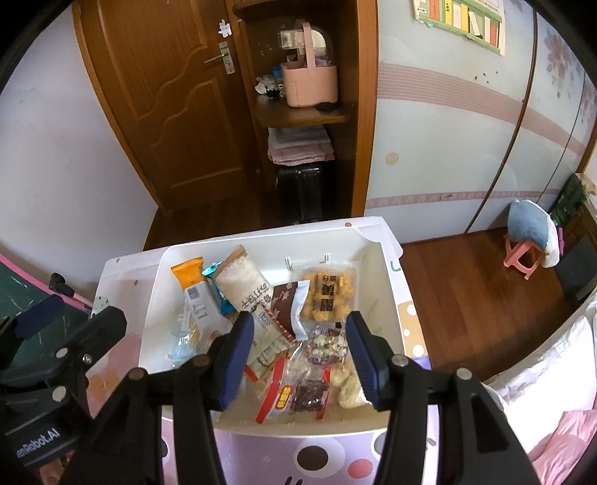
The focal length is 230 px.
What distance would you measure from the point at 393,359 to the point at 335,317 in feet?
0.655

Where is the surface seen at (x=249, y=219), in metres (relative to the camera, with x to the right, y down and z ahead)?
(-0.306, -0.225, 1.359)

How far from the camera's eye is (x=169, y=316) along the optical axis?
11.47 inches

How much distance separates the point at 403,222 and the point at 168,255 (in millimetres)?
1004

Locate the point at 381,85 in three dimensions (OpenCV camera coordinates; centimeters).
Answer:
(22.8, -47.5, 47.1)

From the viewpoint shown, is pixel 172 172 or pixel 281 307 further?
pixel 172 172

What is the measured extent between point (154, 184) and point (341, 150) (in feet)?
4.231

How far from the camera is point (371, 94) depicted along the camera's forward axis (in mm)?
483

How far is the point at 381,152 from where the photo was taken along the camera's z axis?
2.198ft

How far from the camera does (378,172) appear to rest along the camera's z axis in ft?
2.438

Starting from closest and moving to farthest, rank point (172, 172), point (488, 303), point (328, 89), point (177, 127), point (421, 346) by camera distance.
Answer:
point (421, 346), point (328, 89), point (488, 303), point (177, 127), point (172, 172)

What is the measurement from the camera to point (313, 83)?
0.580 m

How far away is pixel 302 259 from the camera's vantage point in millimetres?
341

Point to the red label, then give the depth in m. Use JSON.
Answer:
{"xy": [272, 394], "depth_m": 0.205}

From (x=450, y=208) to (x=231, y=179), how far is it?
1311 millimetres

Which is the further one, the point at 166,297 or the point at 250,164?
the point at 250,164

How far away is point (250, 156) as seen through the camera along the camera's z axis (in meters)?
1.296

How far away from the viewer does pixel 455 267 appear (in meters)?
1.052
